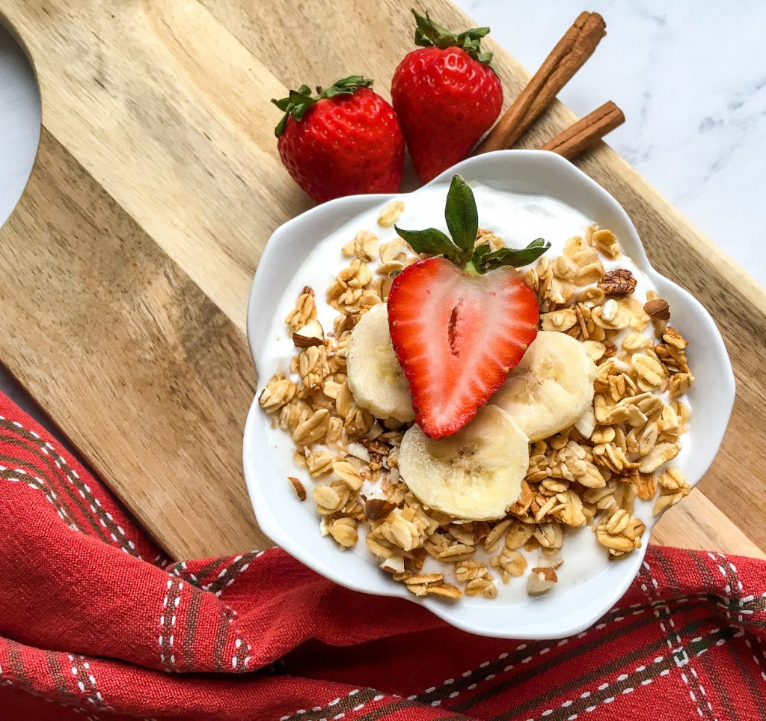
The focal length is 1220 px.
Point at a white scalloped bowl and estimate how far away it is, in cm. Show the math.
Pixel: (362, 568)
Endpoints: (313, 568), (638, 239)
Apparent size = √((638 - 313)² + (568 - 239)²) = 462 px
True size ≈ 11.7 cm
Depth = focal length × true size / apparent size = 1220 × 11.7 / 462 = 30.9 cm
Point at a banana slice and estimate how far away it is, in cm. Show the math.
Pixel: (468, 466)
Endpoints: (402, 478), (528, 457)
Apparent size = √((528 - 402)² + (478 - 457)²) = 128 px
True size ≈ 3.1 cm
Depth = focal length × true size / apparent size = 1220 × 3.1 / 128 = 29.5 cm
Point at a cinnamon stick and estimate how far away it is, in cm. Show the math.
Pixel: (547, 81)
Endpoints: (486, 152), (600, 16)
Apparent size = √((600 - 486)² + (152 - 16)²) = 177 px
True size ≈ 5.1 cm
Depth = focal length × true size / apparent size = 1220 × 5.1 / 177 = 35.2 cm
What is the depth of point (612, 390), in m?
0.296
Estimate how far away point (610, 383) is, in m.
0.296
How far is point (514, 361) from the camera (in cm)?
28.9
